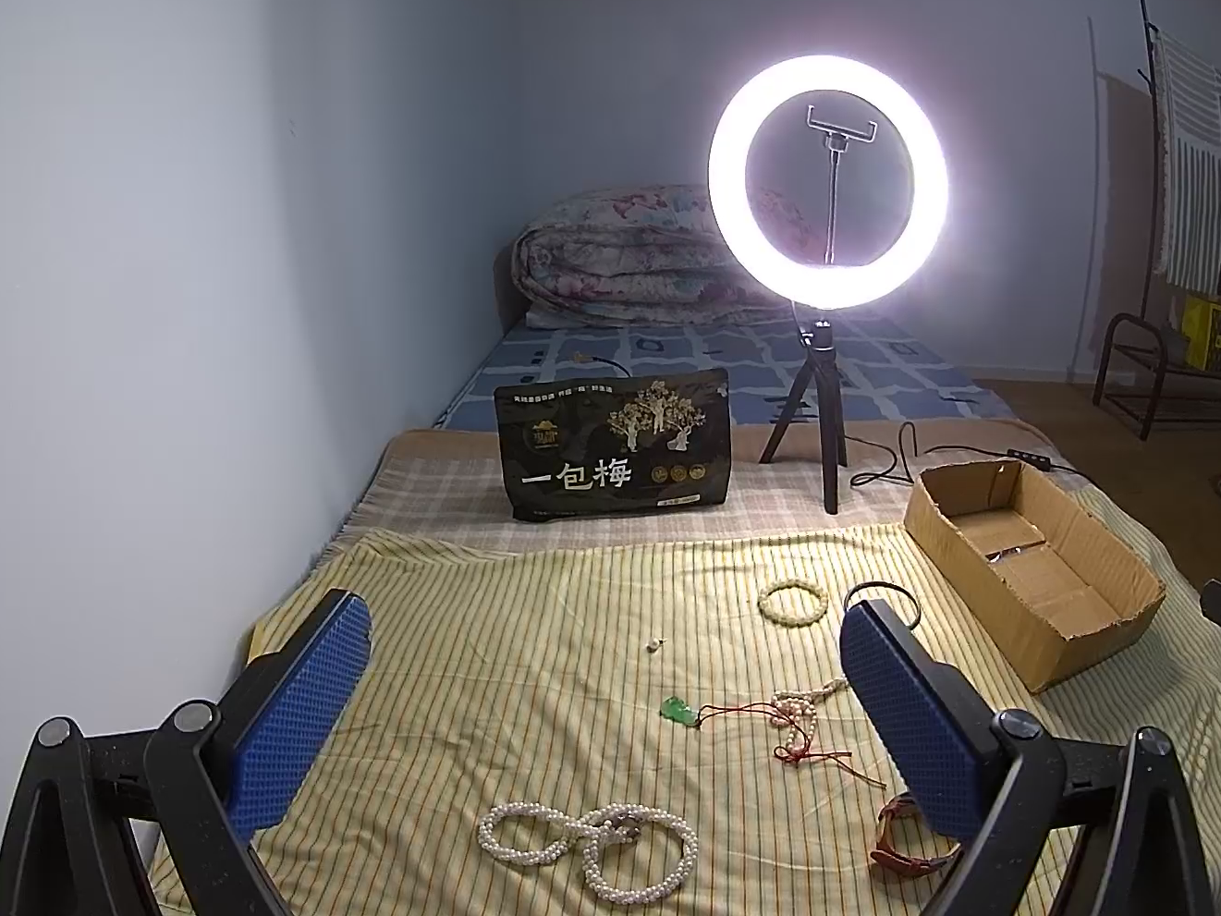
Query: Tell me if the black printed bag is wider than 300 millimeters.
Result: No
Query: From end to end, how long is the black printed bag?
Result: Approx. 236 millimeters
Query: The brown leather strap and the black printed bag: which of them is farther from the lens?
Result: The black printed bag
